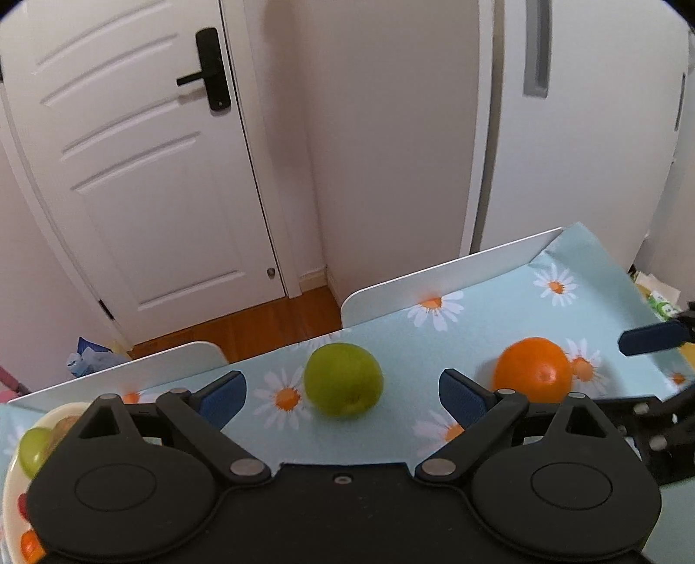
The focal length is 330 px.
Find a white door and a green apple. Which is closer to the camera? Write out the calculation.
White door: at (143, 152), depth: about 78.9 cm
Green apple: at (342, 380), depth: about 19.5 cm
Compare the depths: 19.5 < 78.9
Closer: green apple
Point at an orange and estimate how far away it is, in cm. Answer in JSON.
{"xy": [533, 369], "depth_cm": 18.3}
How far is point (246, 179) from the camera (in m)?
0.995
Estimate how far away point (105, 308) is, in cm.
107.8
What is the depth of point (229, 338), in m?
1.286
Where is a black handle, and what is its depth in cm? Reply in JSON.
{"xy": [208, 72], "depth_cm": 69.8}
